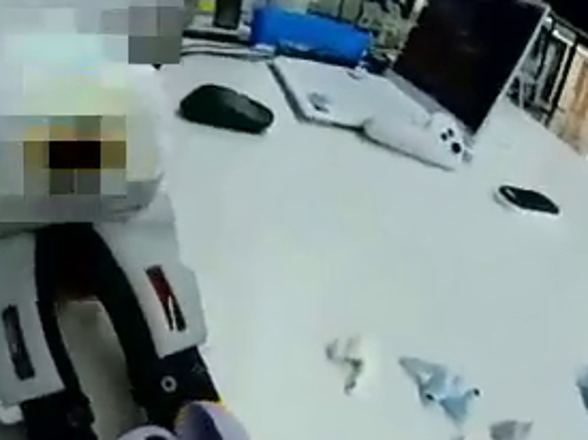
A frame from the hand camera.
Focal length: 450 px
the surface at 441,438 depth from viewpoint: 26.9 cm
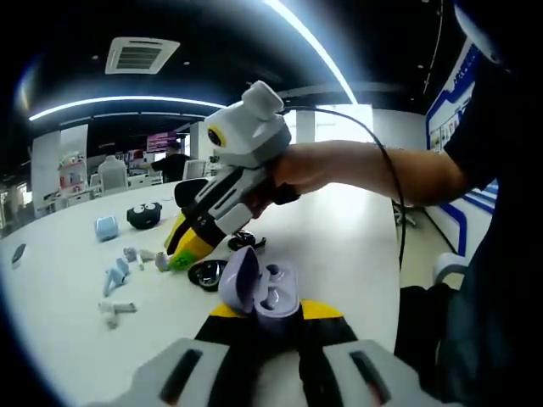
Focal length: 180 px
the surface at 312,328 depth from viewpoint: 7.3 cm
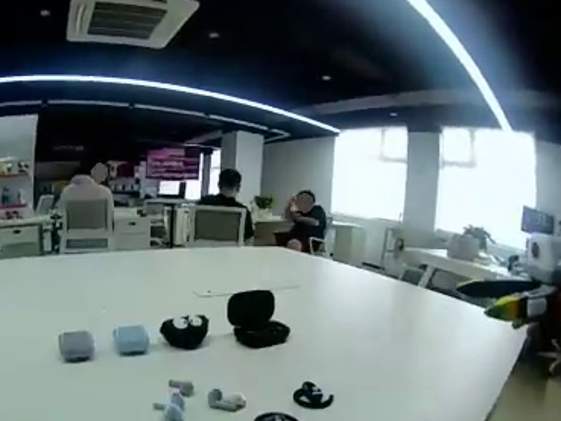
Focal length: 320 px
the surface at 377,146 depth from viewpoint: 547.1 cm
